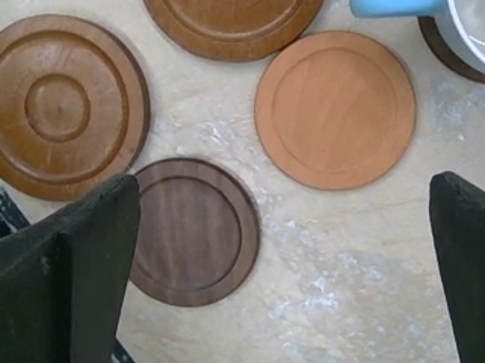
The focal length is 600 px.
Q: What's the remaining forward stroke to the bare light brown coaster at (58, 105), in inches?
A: about 5.7 inches
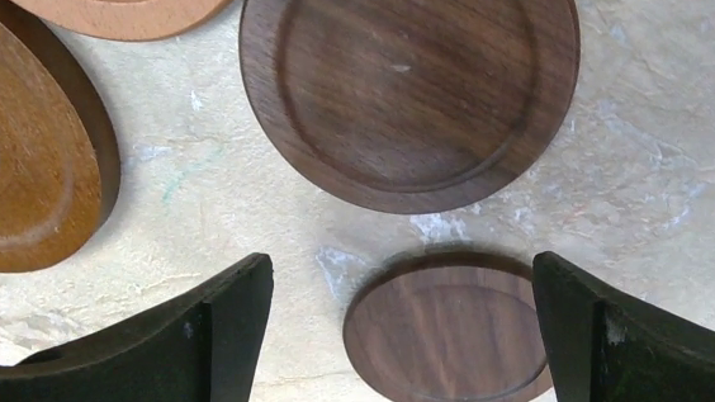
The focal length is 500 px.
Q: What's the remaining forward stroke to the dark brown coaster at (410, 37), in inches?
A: about 1.3 inches
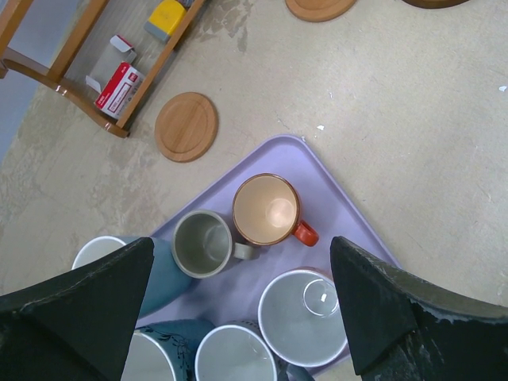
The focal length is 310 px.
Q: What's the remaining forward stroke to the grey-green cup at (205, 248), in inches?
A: about 4.2 inches
